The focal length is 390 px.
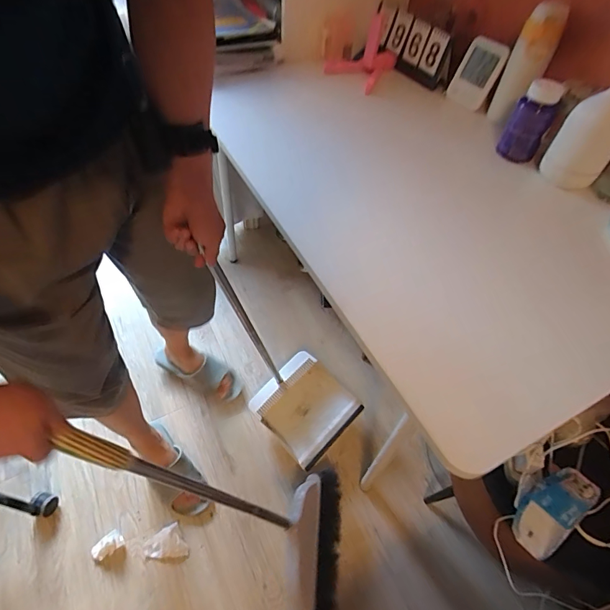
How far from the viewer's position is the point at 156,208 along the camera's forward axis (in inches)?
25.35

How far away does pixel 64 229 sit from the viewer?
0.518 m

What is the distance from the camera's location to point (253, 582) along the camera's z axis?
915 millimetres

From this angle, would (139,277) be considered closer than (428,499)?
Yes

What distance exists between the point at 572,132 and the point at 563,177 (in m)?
0.074

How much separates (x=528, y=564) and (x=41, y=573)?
1.039m

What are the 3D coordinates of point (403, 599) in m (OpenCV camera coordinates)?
(0.230, 0.688, 0.908)

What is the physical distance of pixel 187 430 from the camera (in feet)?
3.698

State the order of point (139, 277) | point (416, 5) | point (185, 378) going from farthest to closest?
point (185, 378), point (416, 5), point (139, 277)

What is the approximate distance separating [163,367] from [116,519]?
1.400 ft

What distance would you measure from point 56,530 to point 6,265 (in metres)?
0.802

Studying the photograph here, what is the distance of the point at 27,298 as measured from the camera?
1.711ft

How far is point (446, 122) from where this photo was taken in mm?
896

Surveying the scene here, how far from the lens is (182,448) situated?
3.480 ft

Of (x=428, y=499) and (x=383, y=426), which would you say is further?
(x=383, y=426)

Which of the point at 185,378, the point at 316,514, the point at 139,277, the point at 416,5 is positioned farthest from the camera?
the point at 185,378

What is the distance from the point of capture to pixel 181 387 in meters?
1.213

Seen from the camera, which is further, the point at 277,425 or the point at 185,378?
the point at 185,378

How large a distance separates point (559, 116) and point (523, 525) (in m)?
0.664

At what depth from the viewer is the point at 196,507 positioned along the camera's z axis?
99.3 centimetres

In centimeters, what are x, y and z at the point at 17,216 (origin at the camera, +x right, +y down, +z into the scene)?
(-35.7, -11.0, 48.2)

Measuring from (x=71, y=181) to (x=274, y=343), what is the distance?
902 millimetres

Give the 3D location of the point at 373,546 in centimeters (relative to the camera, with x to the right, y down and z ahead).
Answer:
(17.2, 60.5, 97.3)
